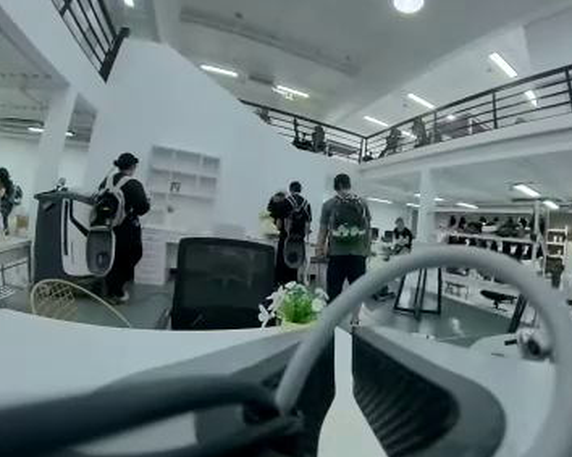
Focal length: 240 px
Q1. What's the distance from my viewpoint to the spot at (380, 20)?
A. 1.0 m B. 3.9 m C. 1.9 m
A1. B. 3.9 m

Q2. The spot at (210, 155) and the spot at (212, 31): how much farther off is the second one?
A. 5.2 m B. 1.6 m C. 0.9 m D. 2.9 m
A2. B. 1.6 m

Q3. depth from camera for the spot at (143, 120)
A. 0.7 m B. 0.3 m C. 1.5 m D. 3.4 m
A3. D. 3.4 m

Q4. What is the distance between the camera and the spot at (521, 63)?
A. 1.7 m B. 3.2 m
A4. B. 3.2 m

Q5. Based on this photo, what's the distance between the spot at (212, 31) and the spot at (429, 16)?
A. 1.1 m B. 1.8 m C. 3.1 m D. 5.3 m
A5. D. 5.3 m

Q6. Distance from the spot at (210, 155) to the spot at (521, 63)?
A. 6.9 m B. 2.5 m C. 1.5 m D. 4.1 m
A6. A. 6.9 m

